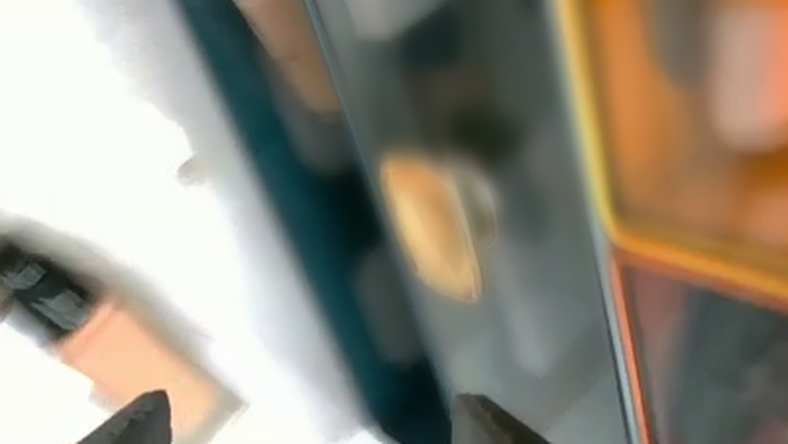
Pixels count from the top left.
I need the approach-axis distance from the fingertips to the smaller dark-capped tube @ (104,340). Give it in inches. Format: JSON {"value_in": 3.8}
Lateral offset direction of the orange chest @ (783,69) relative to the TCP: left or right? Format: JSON {"value": "right"}
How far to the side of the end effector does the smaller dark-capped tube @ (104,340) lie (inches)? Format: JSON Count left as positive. {"left_in": 3.1}
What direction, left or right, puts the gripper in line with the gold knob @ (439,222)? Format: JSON {"value": "right"}
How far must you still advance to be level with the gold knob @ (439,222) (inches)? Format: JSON {"value_in": 2.5}
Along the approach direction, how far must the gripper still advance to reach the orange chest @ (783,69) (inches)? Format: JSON {"value_in": 1.1}
